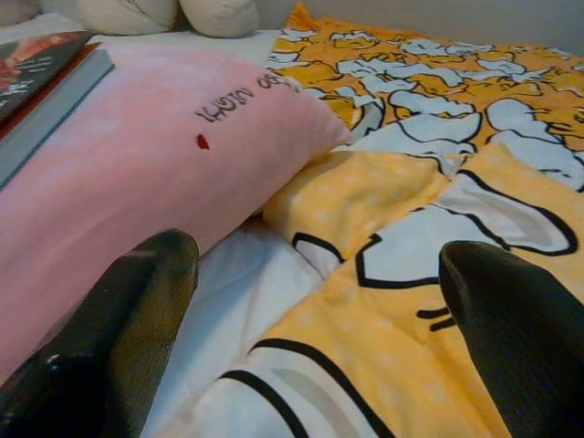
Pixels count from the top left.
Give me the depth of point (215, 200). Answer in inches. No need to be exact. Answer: Roughly 9 in
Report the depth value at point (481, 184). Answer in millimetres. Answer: Roughly 318 mm
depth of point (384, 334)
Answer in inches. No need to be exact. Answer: Roughly 8 in
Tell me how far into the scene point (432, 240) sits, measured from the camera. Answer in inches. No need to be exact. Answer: Roughly 11 in
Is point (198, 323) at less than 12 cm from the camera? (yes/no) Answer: No
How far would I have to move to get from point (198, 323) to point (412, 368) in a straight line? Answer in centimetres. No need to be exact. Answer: Roughly 13 cm
